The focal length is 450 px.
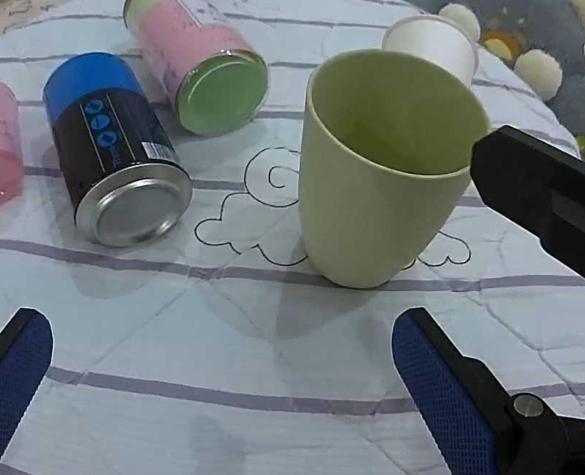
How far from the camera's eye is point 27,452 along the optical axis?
167 millimetres

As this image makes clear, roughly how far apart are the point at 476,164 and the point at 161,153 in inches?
6.35

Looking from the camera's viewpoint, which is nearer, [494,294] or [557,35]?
[494,294]

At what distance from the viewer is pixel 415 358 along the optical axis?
0.105 meters

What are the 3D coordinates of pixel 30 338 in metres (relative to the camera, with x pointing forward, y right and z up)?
(0.094, -0.063, -0.027)

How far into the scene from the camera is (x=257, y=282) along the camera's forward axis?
234mm

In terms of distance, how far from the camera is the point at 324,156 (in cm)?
16.4

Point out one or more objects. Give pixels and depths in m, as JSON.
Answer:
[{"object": "light green cup", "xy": [381, 175], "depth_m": 0.152}, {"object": "blue can", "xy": [113, 153], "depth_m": 0.199}, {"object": "round striped table", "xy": [229, 436], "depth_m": 0.188}]

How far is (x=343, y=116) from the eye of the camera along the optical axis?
207 millimetres

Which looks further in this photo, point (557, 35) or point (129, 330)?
point (557, 35)

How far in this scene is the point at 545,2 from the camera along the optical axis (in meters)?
0.639

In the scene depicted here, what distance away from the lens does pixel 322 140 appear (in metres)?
0.160

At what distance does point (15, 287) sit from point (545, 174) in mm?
248

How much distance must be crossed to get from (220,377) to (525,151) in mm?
168

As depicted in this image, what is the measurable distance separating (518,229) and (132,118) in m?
0.244

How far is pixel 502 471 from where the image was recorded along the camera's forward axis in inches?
2.62

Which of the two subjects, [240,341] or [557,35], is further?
[557,35]

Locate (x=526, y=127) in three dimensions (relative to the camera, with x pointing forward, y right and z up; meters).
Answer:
(0.315, 0.191, 0.080)
